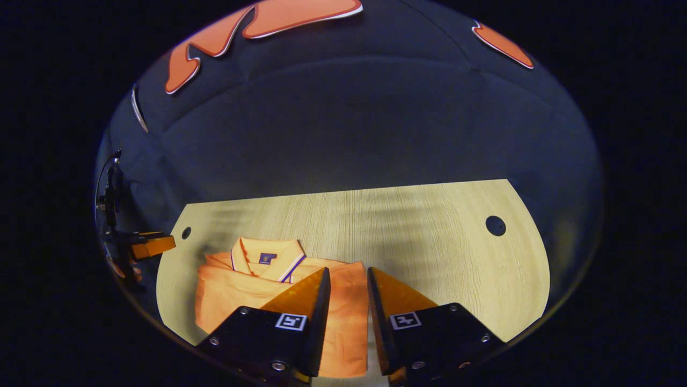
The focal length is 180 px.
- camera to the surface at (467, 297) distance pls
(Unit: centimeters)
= 17
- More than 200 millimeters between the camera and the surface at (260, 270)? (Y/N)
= Y
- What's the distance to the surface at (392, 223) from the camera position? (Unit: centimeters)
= 30
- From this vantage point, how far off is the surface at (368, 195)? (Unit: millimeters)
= 364
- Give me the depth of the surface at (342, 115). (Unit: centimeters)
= 22
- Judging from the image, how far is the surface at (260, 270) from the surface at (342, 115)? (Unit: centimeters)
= 32
